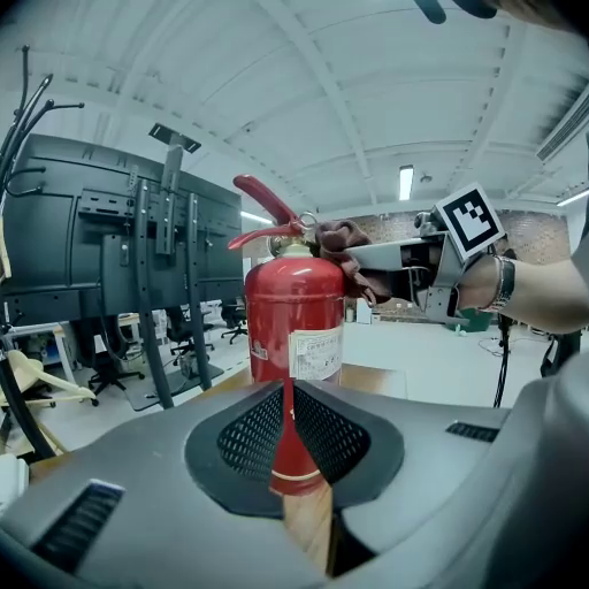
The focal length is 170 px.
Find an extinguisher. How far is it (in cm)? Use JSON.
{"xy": [293, 335], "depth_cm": 16.8}
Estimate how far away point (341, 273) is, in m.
0.19
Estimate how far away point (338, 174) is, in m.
2.73
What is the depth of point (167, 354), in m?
2.16
